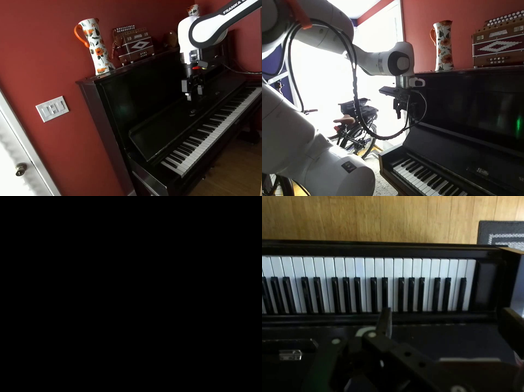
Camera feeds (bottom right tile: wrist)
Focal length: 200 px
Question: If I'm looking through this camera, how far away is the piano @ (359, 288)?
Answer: 513 millimetres

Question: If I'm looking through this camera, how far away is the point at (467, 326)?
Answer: 518 millimetres

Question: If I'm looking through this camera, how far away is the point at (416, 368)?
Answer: 82 millimetres

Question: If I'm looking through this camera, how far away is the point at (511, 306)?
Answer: 480 millimetres

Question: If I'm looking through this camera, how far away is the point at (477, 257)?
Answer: 498 millimetres

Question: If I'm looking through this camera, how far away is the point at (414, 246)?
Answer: 506 millimetres

